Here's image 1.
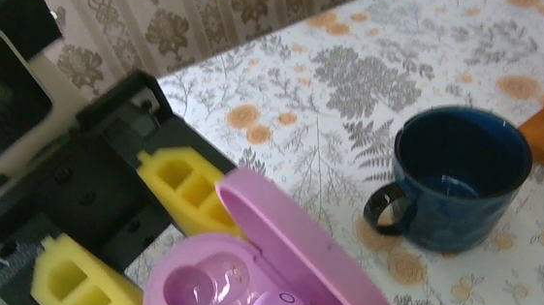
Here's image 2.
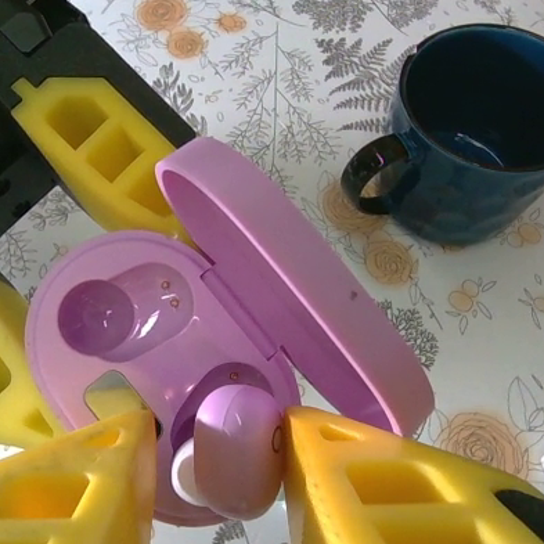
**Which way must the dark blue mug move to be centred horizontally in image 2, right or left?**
left

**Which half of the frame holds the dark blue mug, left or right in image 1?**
right

